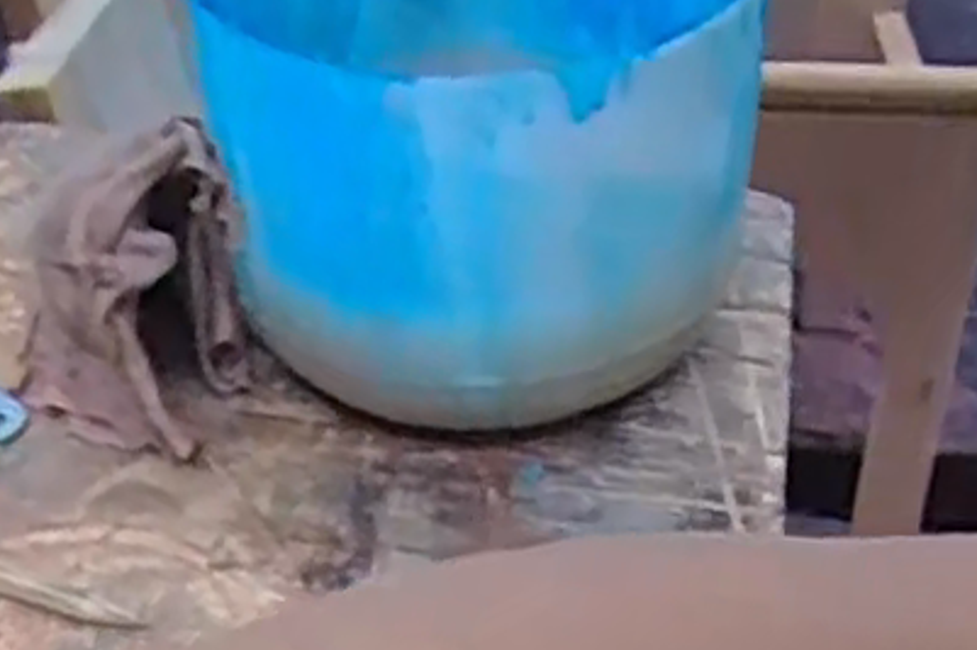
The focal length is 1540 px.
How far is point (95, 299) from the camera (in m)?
0.387
